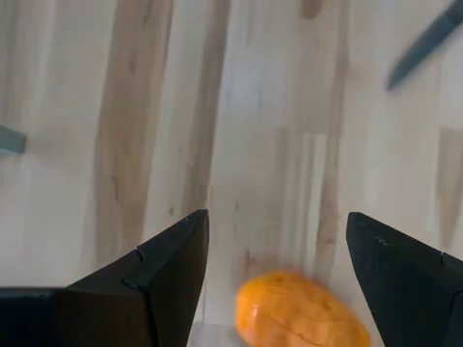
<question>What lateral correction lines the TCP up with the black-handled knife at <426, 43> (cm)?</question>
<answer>13.5 centimetres right</answer>
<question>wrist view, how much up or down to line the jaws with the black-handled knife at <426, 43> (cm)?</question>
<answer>7.1 centimetres up</answer>
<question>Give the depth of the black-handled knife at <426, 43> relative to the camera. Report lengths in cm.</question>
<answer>~25.5 centimetres</answer>
